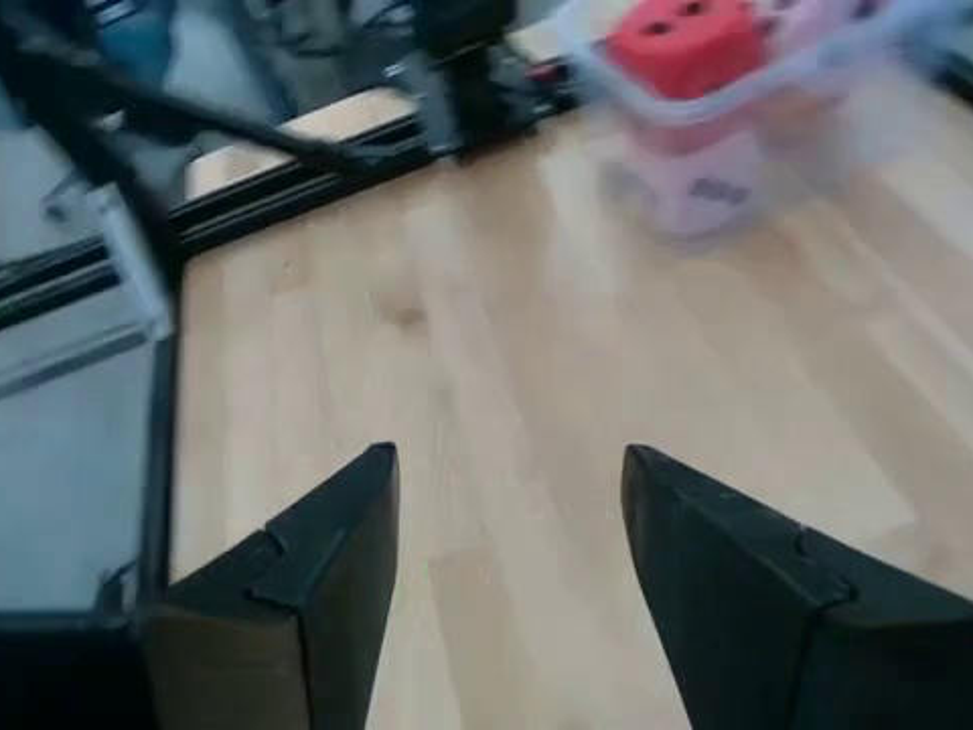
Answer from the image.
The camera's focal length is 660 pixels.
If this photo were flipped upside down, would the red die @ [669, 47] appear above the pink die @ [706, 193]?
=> No
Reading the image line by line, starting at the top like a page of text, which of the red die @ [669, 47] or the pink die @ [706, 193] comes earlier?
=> The red die
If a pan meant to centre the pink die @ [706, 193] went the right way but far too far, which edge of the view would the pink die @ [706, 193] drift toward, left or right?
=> Left
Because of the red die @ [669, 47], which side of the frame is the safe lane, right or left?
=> Left
